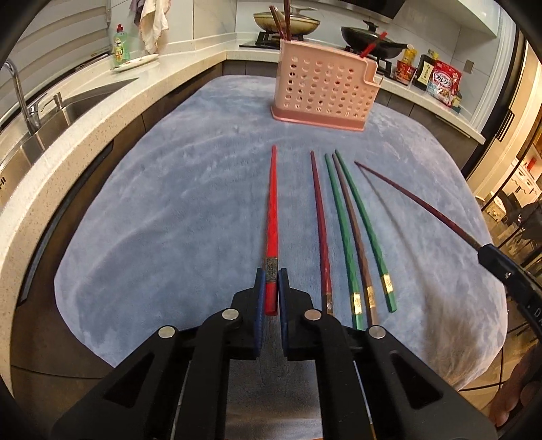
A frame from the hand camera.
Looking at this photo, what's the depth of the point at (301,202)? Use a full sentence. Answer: From the lens, the point at (301,202) is about 0.229 metres away.
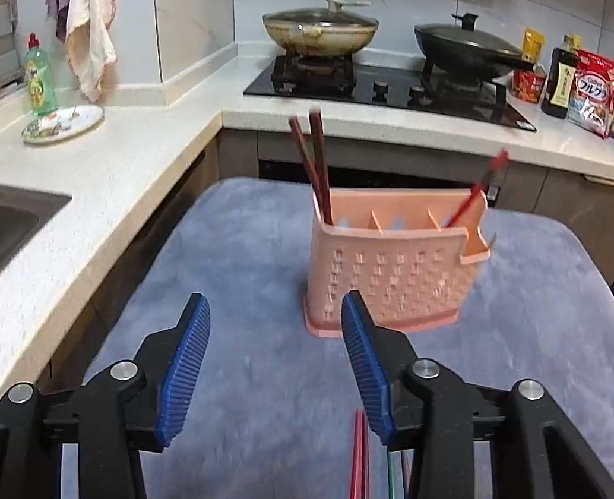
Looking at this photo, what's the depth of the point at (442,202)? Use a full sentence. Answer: From the lens, the point at (442,202) is about 0.364 metres away.
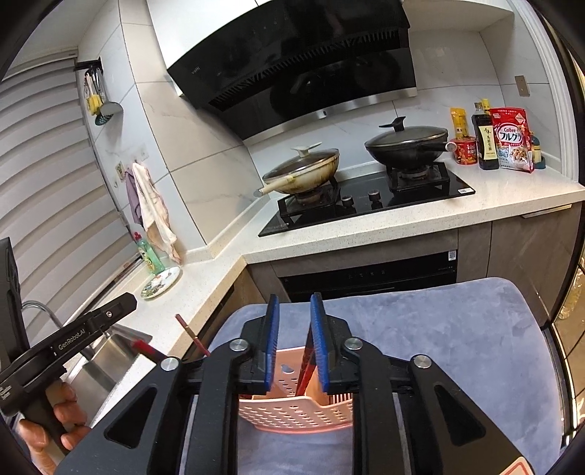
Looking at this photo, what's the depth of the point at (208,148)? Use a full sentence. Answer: From the lens, the point at (208,148) is about 0.863 metres away.
